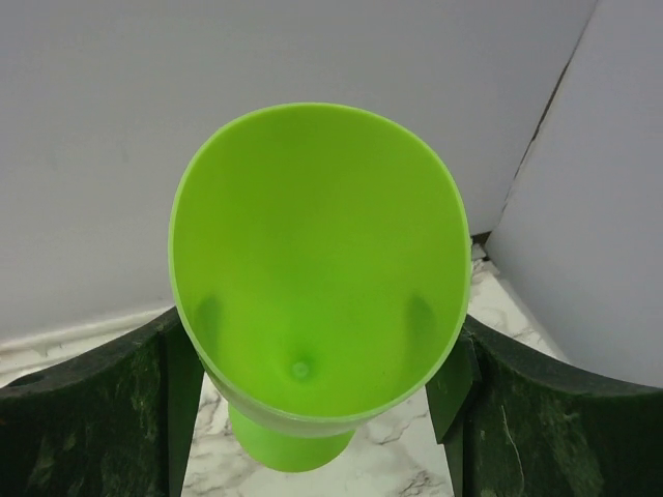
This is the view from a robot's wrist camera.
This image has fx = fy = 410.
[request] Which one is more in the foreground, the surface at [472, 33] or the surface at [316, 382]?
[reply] The surface at [316, 382]
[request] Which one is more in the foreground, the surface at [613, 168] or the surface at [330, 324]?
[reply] The surface at [330, 324]
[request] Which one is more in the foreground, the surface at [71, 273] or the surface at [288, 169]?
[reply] The surface at [288, 169]
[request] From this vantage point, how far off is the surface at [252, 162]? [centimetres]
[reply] 11.9 centimetres
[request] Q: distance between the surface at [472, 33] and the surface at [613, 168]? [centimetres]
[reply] 16.9 centimetres
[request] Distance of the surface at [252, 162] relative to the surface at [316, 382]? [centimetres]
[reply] 10.1 centimetres
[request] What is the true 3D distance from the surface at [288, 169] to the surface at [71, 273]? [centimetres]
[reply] 31.1 centimetres
